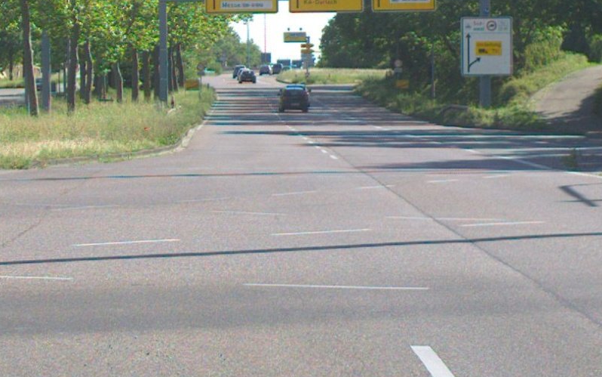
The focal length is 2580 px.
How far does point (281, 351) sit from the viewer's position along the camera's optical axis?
15.5 m

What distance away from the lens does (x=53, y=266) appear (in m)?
22.3

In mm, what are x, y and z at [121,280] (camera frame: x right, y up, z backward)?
(-1433, -728, -20572)

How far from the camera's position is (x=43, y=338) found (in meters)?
16.0

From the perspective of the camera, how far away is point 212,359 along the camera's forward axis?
15.0 meters

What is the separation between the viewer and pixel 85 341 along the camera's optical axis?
1590 cm

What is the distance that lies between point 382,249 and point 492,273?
3.49m

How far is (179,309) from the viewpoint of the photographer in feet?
59.8

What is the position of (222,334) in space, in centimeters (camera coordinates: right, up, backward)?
(-50, -92, -1644)

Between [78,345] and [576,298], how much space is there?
197 inches

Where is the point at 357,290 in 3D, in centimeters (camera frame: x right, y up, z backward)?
(43, -78, -2000)

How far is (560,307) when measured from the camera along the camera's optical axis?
18.6m

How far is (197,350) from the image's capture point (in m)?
15.5

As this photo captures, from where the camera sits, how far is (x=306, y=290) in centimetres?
1996
